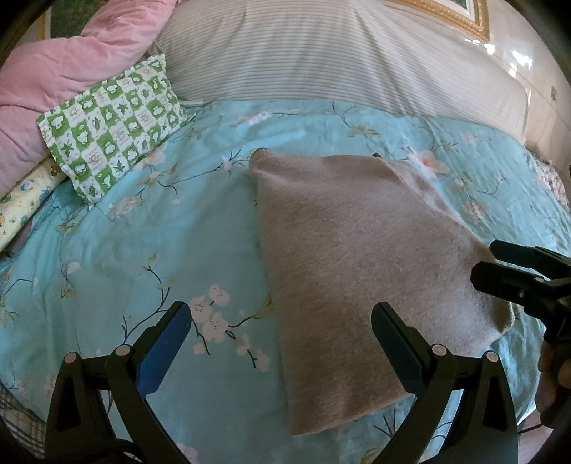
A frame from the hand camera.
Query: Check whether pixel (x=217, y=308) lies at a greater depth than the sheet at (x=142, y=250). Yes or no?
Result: no
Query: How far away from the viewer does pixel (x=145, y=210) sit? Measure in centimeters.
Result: 28.9
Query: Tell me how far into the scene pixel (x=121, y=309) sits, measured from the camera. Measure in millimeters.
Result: 183
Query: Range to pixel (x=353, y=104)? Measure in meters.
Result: 0.469
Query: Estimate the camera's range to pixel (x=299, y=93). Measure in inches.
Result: 19.0
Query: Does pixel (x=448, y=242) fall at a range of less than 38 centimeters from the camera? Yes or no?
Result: yes
